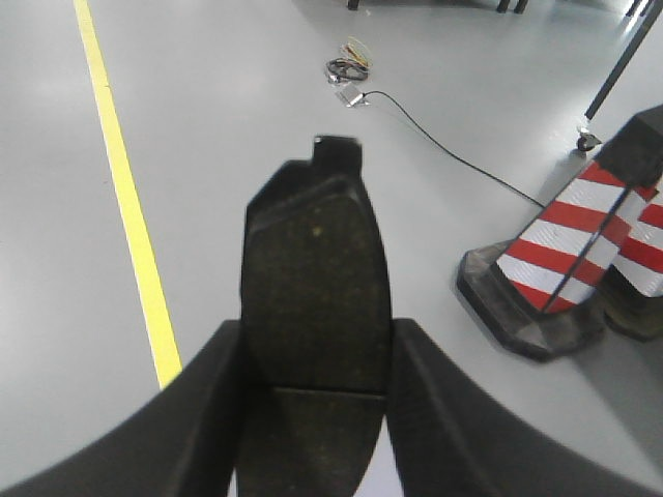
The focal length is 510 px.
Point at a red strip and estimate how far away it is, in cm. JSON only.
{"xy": [525, 251], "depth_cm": 139.7}
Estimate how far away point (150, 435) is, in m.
0.078
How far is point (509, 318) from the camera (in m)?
1.412
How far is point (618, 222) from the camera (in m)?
1.223
